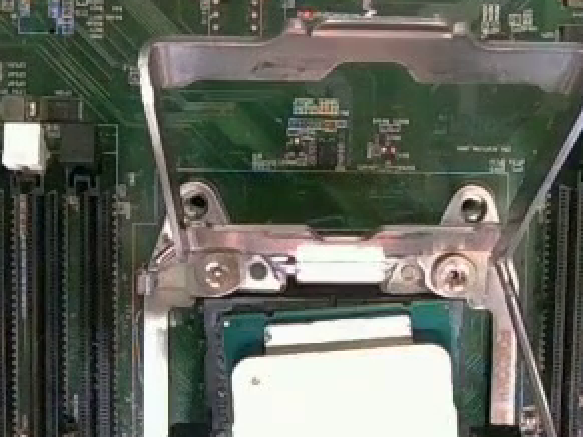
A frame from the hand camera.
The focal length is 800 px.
Range to pixel (x=165, y=33) (centimeters)?

Close to 15.5 cm.

Pixel (x=83, y=11) is less than 25 cm from camera, true?

yes

Tell me the distance from the camera to pixel (x=261, y=301). Report lengths in centimeters.

Around 15.7 cm.

So how far away from us is pixel (x=489, y=9) in this picture (centimeters)?

About 15.6 cm from the camera.

Pixel (x=129, y=339) — depth (centimeters)?

The camera is 16.3 cm from pixel (x=129, y=339).

Give the 3D distance separating pixel (x=83, y=11) and pixel (x=165, y=33). Report lengths in centimeters.

Best guess: 1.7 cm.

Estimate depth: pixel (x=301, y=323). Report lengths in centimeters.

The depth is 15.8 cm.

Could you estimate how far pixel (x=435, y=93) is from the camera (centimeters)?

Depth: 15.9 cm.

